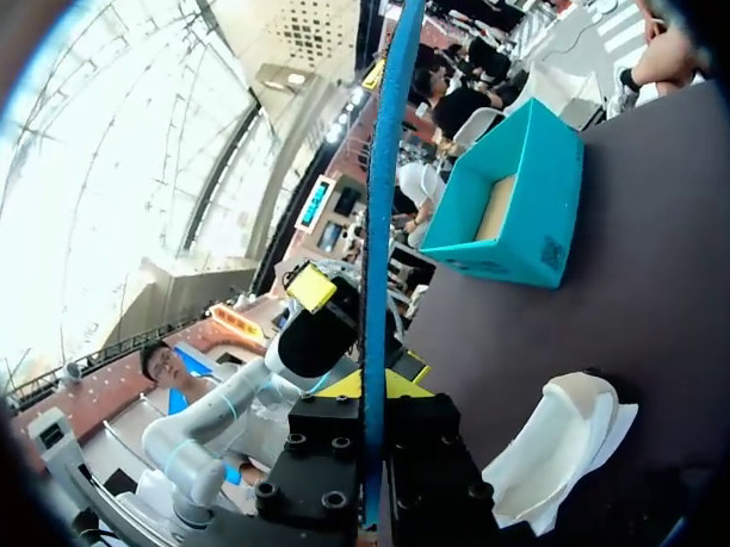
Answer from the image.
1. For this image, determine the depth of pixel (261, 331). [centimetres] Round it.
459 cm.
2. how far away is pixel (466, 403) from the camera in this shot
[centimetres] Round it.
39 cm.
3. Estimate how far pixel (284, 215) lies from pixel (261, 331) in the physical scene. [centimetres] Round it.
382 cm.
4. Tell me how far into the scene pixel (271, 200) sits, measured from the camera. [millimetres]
6635 mm.
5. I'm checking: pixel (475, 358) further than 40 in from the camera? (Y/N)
N.
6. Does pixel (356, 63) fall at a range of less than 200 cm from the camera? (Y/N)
N.
